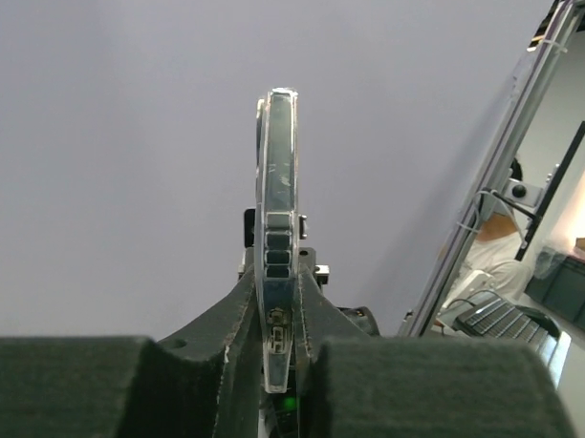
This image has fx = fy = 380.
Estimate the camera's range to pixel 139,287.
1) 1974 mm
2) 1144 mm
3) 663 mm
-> 3
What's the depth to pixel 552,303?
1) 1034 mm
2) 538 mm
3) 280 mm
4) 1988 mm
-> 4
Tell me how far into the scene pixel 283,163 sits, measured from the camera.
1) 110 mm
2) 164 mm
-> 1
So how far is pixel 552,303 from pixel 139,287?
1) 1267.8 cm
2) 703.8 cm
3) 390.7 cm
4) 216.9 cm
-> 4
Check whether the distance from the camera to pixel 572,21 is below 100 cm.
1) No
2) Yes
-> 2
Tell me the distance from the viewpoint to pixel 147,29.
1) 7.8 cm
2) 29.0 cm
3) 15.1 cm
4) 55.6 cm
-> 4
